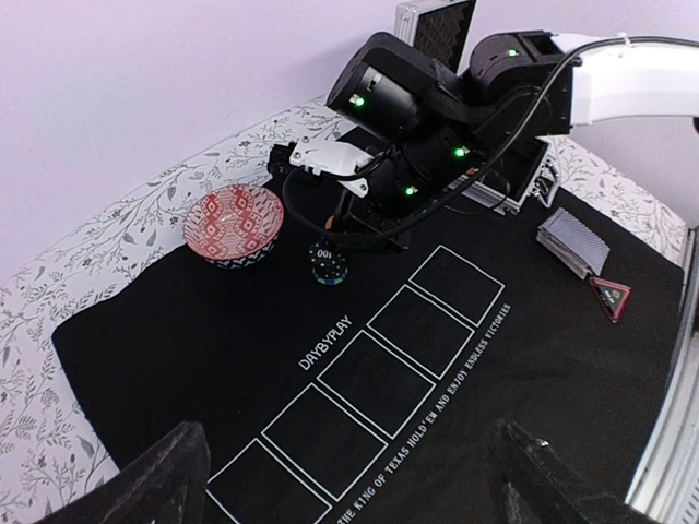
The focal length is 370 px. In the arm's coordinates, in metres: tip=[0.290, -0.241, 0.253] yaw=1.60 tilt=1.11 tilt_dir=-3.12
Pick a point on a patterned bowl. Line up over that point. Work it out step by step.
Patterned bowl: pixel (234, 224)
Going straight down, the gripper lands at: (340, 488)
Gap right in the picture ≈ -0.136 m
Gap up in the picture ≈ 0.296 m
Picture right, in the arm's axes = (cos(yaw), sin(yaw)) = (cos(1.60), sin(1.60)) = (-0.029, 1.000)
Picture up, in the arm's axes = (-sin(yaw), cos(yaw)) = (-1.000, -0.029)
Move = gap right × picture right + gap up × picture up = -0.136 × (-0.029, 1.000) + 0.296 × (-1.000, -0.029) = (-0.292, -0.145) m
Target = tip + move = (0.290, -0.241) + (-0.292, -0.145) = (-0.002, -0.386) m
Distance to move = √((-0.292)² + (-0.145)²) = 0.326 m
Lined up before moving (within 0.02 m)? 0.326 ≥ 0.02, so no
